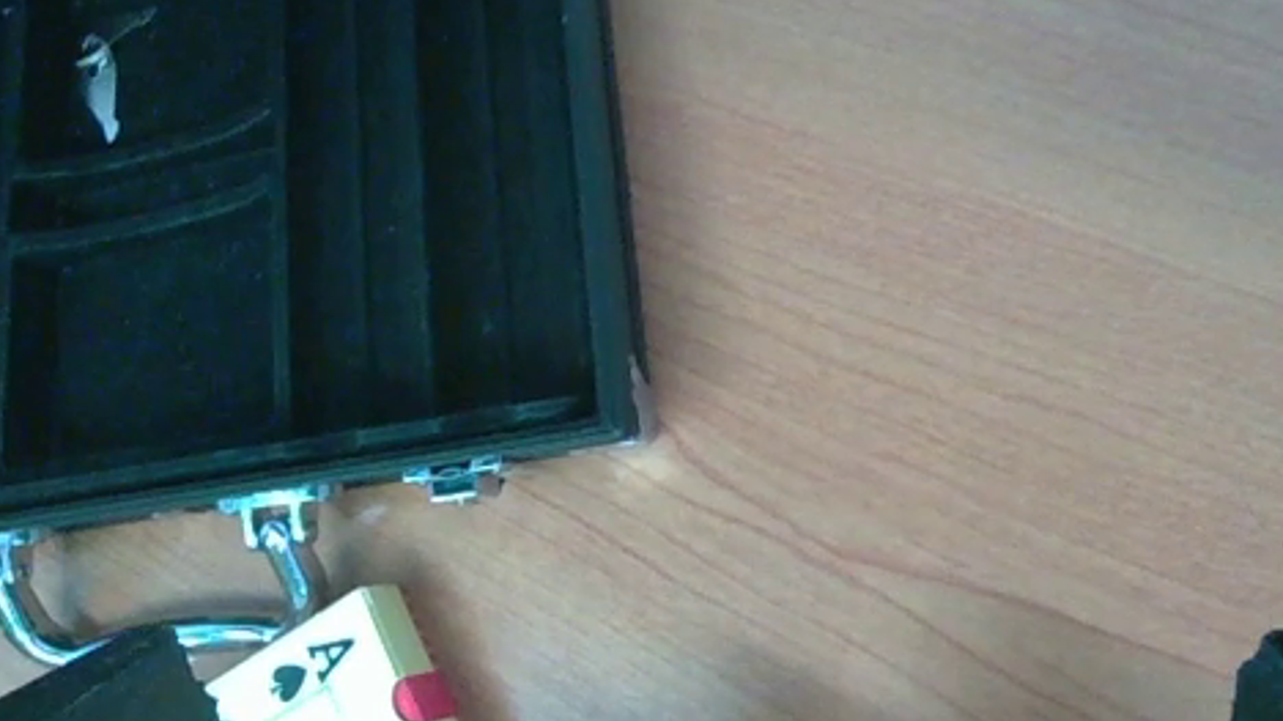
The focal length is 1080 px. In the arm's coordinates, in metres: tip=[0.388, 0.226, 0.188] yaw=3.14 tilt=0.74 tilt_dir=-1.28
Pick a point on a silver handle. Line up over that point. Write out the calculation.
Silver handle: pixel (278, 519)
Spot straight below the gripper: (904, 623)
Error right in the picture ≈ -0.159 m
Error up in the picture ≈ 0.024 m
Picture right, in the arm's axes = (cos(yaw), sin(yaw)) = (cos(3.14), sin(3.14)) = (-1.000, 0.002)
Picture up, in the arm's axes = (-sin(yaw), cos(yaw)) = (-0.002, -1.000)
Move = error right × picture right + error up × picture up = -0.159 × (-1.000, 0.002) + 0.024 × (-0.002, -1.000) = (0.159, -0.024) m
Target = tip + move = (0.388, 0.226) + (0.159, -0.024) = (0.547, 0.202) m
Distance to move = √(0.159² + (-0.024)²) = 0.161 m
Lined up before the move (within 0.02 m)? 0.161 ≥ 0.02, so no
